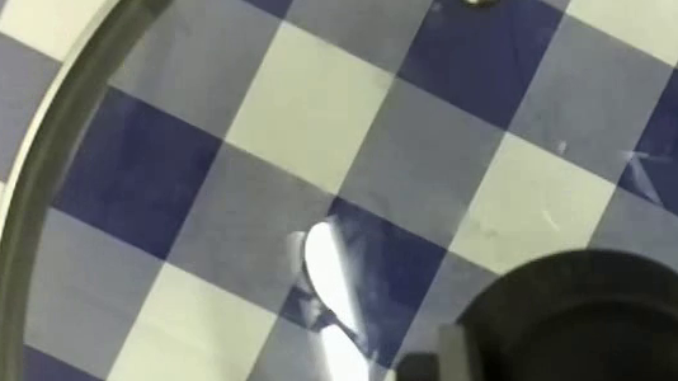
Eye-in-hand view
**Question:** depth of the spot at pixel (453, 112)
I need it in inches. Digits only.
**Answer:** 11.8

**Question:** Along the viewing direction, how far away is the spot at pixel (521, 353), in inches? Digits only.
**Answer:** 5.9

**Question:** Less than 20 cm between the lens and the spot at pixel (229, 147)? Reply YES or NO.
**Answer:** NO

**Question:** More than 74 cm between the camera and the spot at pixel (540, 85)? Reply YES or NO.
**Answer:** NO

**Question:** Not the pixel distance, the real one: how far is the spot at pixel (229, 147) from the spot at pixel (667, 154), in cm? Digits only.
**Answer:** 14.1

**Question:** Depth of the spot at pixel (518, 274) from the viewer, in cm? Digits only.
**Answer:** 16.8

